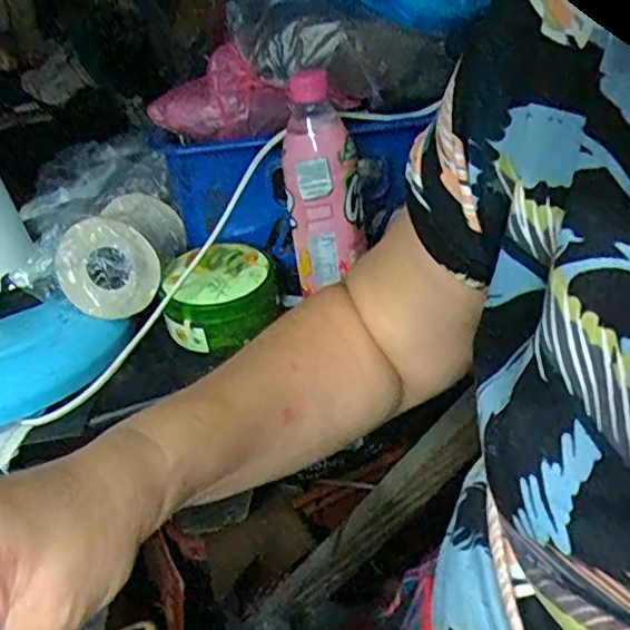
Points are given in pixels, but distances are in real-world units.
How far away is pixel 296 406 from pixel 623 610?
171 millimetres

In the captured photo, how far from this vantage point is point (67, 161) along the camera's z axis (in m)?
0.690

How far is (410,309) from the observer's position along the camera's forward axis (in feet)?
1.093

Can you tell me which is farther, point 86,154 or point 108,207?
point 86,154

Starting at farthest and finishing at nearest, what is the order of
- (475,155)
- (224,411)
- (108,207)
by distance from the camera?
(108,207)
(224,411)
(475,155)

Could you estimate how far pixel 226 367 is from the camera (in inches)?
13.17

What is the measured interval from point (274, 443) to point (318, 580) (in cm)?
56.0

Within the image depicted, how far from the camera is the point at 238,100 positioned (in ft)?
1.944

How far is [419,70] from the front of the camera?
1.891ft

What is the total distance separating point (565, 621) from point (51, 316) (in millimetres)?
458

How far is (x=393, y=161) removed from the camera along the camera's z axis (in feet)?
1.959

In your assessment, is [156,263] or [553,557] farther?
[156,263]

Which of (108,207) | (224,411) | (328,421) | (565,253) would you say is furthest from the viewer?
(108,207)

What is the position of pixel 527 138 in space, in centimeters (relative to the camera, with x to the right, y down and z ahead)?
(7.5, -6.3, 23.0)

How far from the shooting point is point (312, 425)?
0.341 m

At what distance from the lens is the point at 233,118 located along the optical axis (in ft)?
1.942

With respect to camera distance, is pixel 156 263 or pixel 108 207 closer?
pixel 156 263

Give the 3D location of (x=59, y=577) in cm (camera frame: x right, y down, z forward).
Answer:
(-8.2, 8.4, 20.8)

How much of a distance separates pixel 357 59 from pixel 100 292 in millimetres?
299

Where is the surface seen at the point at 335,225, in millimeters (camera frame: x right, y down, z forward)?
(17, -74, 531)

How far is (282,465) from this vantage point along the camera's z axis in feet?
1.116

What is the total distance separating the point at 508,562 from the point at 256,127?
44.8 cm

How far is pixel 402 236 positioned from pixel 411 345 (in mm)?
59
